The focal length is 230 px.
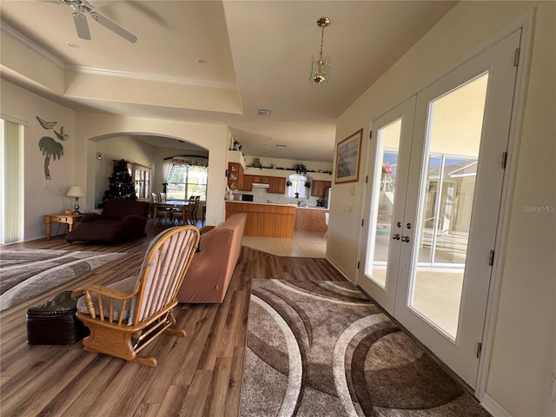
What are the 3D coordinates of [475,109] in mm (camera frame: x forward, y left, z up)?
(1721, -1488, 742)

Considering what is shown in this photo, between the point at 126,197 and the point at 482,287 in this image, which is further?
the point at 126,197

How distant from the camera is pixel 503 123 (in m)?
1.44

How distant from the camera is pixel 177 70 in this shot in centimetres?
419

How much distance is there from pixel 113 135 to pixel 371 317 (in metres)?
6.72

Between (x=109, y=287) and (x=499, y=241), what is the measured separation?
8.92 feet

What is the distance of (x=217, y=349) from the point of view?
6.08 ft

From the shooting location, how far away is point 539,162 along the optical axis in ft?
4.04

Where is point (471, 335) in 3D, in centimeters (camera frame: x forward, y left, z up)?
(157, -133, -87)

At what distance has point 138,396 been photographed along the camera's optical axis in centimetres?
140

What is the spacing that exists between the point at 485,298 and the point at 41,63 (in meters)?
6.68

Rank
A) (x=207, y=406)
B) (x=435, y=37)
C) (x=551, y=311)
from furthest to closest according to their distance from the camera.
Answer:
1. (x=435, y=37)
2. (x=207, y=406)
3. (x=551, y=311)

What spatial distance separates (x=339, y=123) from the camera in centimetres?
450

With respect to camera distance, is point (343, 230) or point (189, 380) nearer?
point (189, 380)

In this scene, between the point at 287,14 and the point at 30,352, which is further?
the point at 287,14

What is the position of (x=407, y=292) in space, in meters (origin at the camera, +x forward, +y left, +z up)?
(2.21, -1.26, -0.81)

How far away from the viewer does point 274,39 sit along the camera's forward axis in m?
2.43

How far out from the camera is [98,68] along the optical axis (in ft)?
14.2

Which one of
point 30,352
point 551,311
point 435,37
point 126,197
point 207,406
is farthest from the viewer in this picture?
point 126,197

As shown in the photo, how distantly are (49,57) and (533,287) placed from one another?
678 centimetres

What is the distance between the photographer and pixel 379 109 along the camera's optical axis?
2.98m

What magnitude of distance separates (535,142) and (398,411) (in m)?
1.75

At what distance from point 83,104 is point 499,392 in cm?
722
